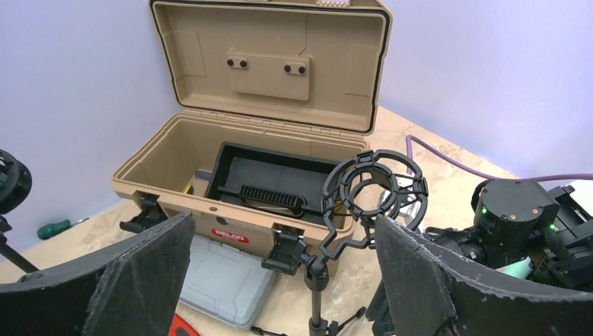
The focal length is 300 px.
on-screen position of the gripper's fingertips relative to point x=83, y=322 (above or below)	above
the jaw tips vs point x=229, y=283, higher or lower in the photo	higher
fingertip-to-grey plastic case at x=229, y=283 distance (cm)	43
